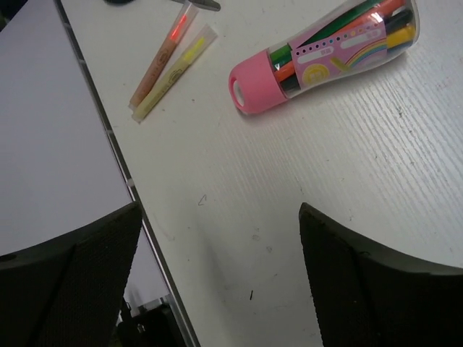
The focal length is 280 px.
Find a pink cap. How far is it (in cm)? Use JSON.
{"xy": [255, 88], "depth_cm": 21.3}
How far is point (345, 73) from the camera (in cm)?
20.1
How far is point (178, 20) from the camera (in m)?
0.271
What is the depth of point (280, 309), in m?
0.244
